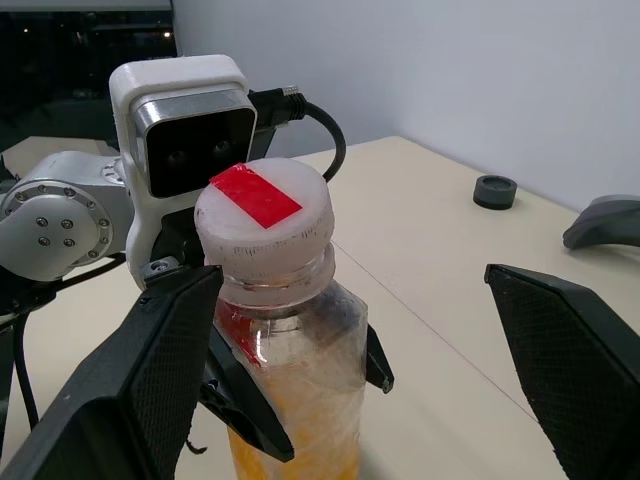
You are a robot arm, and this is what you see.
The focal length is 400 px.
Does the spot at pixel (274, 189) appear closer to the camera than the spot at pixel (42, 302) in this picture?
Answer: Yes
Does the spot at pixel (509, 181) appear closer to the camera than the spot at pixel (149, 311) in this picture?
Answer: No
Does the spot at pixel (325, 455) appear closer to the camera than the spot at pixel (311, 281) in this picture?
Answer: No
